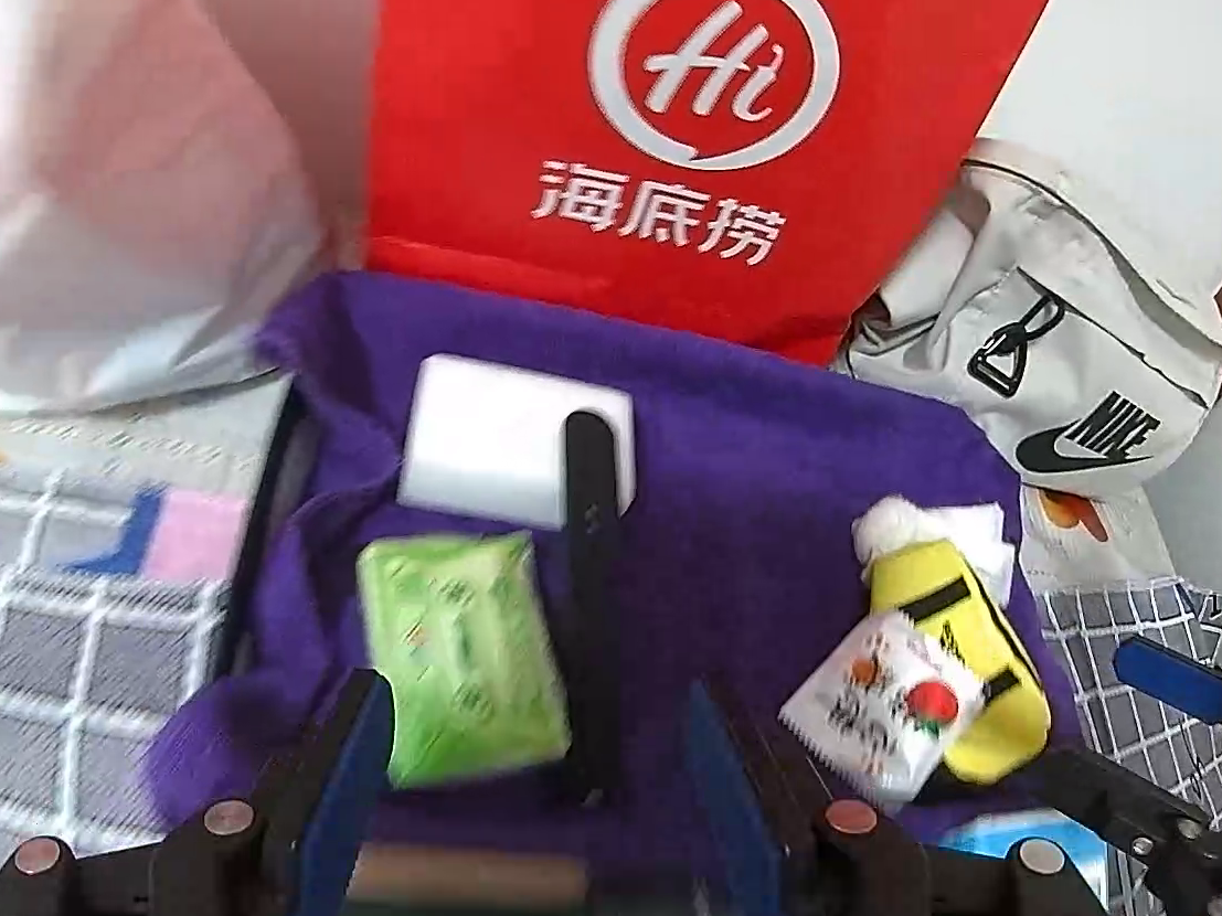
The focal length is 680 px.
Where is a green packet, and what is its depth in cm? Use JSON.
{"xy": [454, 621], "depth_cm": 19.5}
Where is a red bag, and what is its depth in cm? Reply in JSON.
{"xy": [705, 29], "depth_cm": 17.1}
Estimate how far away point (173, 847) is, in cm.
6.5
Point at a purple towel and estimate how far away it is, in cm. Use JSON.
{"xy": [761, 457], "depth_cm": 29.8}
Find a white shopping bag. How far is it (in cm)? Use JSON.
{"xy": [43, 192], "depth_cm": 12.7}
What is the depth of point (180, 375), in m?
0.229
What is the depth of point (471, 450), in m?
0.229
